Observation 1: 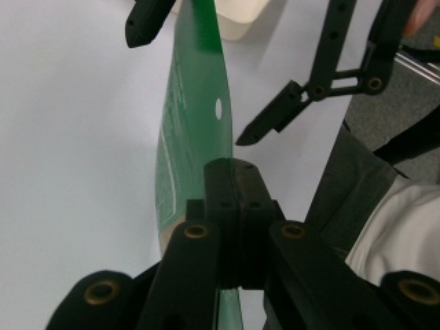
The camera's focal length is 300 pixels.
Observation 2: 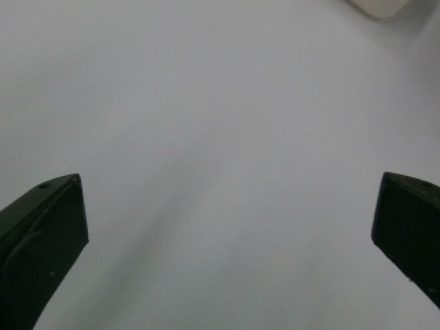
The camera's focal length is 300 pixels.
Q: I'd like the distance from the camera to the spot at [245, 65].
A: about 23.3 centimetres
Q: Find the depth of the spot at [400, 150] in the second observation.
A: about 24.2 centimetres
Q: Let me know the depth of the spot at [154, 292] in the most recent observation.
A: about 14.9 centimetres
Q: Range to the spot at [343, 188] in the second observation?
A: about 21.0 centimetres
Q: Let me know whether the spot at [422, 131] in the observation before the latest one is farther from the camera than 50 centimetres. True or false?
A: true
